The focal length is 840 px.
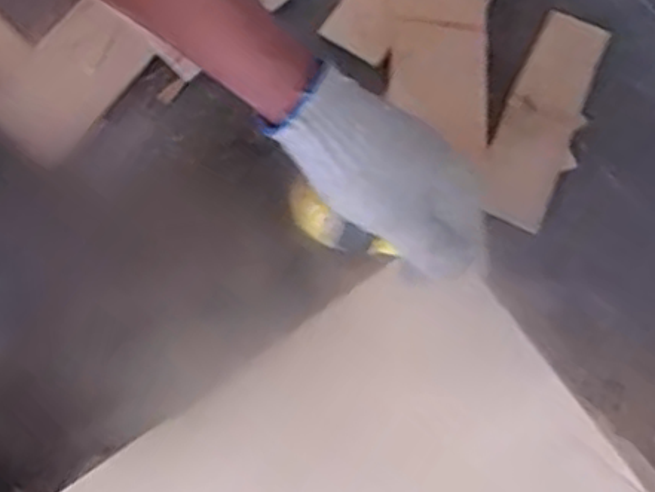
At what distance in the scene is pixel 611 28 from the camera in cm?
161.9

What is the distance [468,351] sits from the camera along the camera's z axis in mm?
589

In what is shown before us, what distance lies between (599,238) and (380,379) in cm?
102.2

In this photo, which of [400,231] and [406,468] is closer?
[400,231]

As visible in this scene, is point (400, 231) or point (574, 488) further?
point (574, 488)

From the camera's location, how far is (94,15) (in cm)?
147.2

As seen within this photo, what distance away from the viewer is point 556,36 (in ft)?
5.181

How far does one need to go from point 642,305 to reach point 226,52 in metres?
1.204

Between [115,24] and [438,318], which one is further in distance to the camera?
[115,24]

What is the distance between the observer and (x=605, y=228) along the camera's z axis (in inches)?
60.04

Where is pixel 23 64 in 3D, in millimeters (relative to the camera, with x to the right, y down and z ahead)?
(-561, -333, 1479)

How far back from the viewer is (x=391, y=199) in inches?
18.16

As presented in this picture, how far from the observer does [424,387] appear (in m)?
0.593

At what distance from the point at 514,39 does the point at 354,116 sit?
1255 mm

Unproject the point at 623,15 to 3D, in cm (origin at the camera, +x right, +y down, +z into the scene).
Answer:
(55.9, -44.0, 161.6)

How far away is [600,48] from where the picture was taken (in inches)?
61.76

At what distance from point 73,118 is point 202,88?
0.249m

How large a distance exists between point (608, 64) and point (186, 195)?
0.821 metres

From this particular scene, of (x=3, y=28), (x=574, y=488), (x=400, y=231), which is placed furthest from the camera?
(x=3, y=28)

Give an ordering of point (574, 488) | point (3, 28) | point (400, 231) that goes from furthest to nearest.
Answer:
1. point (3, 28)
2. point (574, 488)
3. point (400, 231)

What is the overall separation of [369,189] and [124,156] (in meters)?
1.117

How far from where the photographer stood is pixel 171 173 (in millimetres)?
1487

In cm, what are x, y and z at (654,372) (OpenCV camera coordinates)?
(52.1, 19.8, 143.6)
